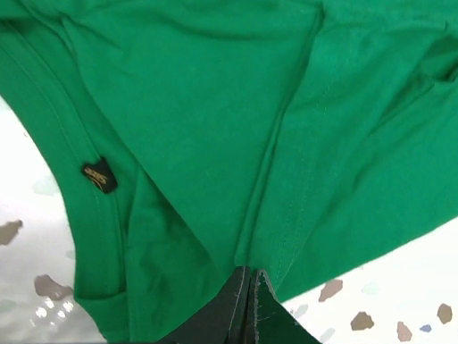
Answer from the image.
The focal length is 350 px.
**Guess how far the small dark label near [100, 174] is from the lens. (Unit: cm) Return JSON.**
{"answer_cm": 17.7}

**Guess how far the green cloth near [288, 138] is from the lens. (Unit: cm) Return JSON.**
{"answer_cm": 20.1}

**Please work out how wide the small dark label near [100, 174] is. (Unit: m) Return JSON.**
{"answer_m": 0.011}

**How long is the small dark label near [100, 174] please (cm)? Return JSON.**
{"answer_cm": 1.6}

